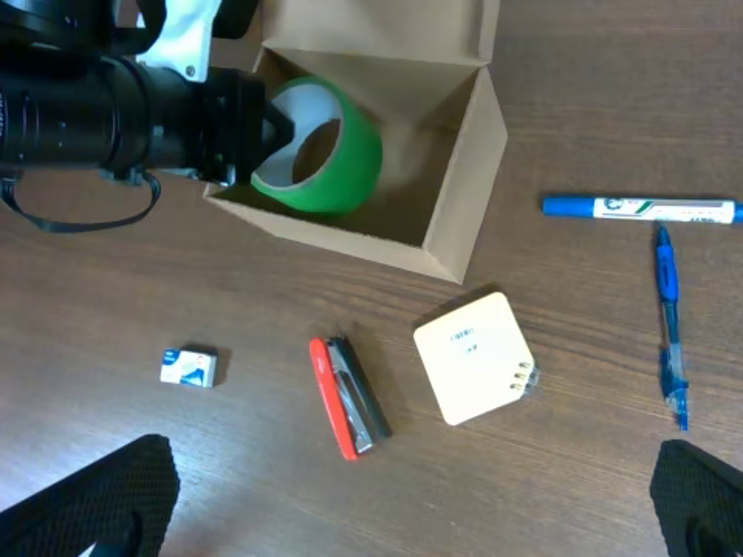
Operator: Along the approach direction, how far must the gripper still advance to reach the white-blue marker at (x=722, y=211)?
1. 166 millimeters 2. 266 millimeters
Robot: 2
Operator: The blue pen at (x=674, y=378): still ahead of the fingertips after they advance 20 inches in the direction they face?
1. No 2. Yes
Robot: 1
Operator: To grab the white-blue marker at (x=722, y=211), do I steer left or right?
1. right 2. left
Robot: 1
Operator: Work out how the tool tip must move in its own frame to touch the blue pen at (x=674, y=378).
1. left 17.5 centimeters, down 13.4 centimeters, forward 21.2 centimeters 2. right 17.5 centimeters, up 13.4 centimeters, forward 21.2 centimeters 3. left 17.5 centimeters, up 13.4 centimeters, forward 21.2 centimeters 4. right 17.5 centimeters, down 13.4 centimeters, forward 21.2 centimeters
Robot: 4
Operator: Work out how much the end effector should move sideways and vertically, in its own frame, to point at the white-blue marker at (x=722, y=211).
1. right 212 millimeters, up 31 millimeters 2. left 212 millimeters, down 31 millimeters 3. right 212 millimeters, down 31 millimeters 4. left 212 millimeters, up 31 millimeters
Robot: 3
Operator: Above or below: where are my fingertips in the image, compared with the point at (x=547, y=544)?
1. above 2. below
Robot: 1
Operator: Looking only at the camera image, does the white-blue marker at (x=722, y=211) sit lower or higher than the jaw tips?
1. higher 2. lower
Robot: 1
